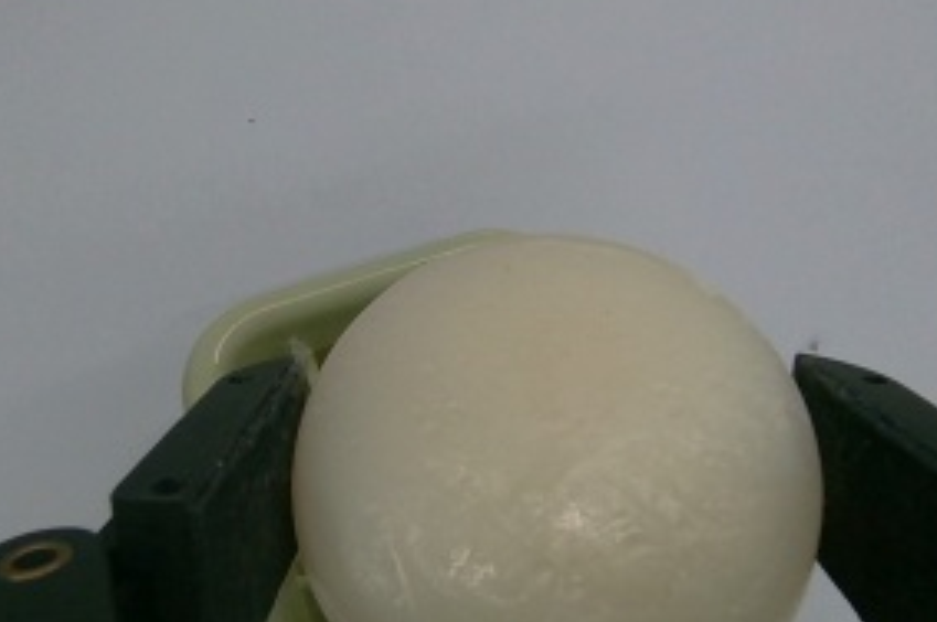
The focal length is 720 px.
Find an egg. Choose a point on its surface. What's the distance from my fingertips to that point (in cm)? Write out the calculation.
Where the fingertips would meet: at (535, 402), depth ≈ 11.2 cm
Egg: at (561, 468), depth ≈ 7.3 cm
Ahead = object depth − fingertip depth = 7.3 − 11.2 = -3.9 cm
Right of the fingertips ≈ -0.1 cm
Down from the fingertips ≈ 0.4 cm
Straight-line distance = √(ahead² + right² + down²) = √((-3.9)² + (-0.1)² + 0.4²) = 3.9 cm
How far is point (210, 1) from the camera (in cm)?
23.5
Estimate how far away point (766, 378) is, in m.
0.083
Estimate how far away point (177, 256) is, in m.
0.186
